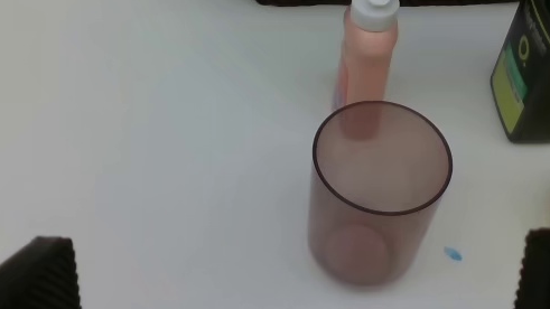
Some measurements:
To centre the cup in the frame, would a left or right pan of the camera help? right
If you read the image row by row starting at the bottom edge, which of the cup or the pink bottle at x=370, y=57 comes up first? the cup
